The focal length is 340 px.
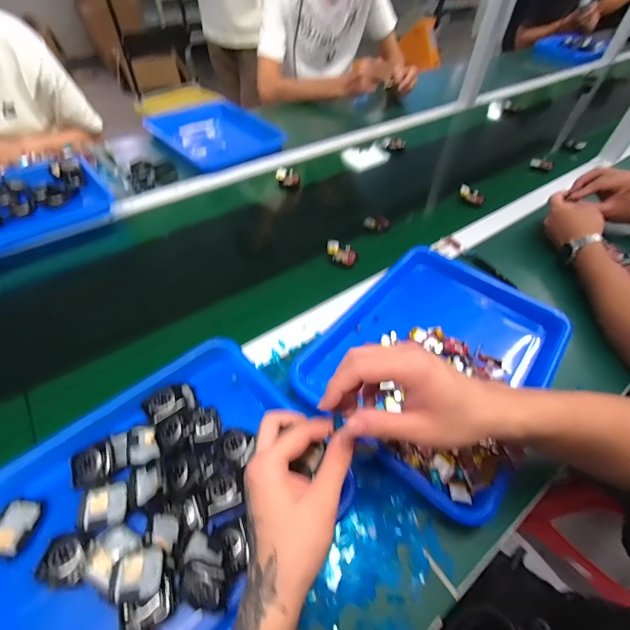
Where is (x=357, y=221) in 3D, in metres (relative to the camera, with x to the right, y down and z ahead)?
(0.191, -0.422, 1.529)

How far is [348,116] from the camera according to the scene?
3.356ft

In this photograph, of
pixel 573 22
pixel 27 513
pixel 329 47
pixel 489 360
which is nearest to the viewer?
pixel 27 513

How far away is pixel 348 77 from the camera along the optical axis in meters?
0.943

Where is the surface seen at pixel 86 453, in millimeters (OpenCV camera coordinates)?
(-226, 137, 336)

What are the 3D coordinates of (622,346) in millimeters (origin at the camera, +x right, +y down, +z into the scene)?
(421, 43, 465)

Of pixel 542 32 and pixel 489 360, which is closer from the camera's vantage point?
pixel 489 360

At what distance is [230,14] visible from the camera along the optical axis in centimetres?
114.3

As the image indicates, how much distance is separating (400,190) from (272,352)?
1.115 m

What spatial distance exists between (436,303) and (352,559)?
0.378 metres

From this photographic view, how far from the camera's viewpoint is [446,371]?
0.247 meters

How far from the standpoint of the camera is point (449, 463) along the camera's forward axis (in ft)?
1.130

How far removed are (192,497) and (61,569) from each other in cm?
11.2

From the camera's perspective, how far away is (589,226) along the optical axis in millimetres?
545

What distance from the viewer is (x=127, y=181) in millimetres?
684

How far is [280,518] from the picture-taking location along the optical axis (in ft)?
0.757

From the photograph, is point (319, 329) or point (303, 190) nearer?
point (319, 329)

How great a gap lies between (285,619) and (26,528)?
26.2cm

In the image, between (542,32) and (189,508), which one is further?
(542,32)

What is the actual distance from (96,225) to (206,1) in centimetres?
110.2

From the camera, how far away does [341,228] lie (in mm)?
1590

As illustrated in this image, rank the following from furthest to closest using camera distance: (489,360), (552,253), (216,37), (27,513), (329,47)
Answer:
1. (216,37)
2. (329,47)
3. (552,253)
4. (489,360)
5. (27,513)

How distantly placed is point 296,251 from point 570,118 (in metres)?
1.407
